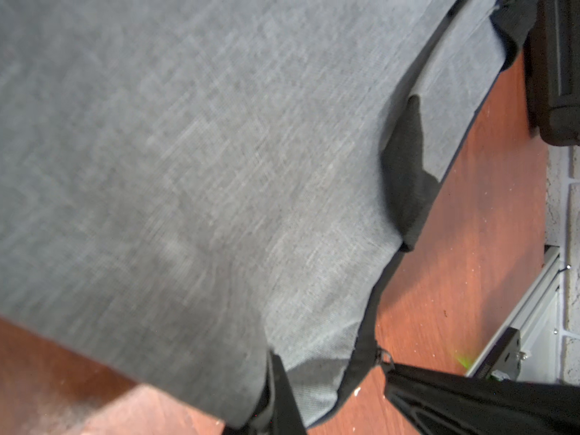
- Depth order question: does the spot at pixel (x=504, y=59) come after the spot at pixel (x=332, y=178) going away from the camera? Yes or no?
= Yes.
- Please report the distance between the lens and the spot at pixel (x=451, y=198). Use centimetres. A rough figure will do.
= 23
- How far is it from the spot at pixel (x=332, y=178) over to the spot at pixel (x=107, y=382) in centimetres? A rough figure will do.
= 12
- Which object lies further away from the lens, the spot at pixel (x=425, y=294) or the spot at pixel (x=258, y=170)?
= spot at pixel (x=425, y=294)
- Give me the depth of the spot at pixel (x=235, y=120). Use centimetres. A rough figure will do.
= 8
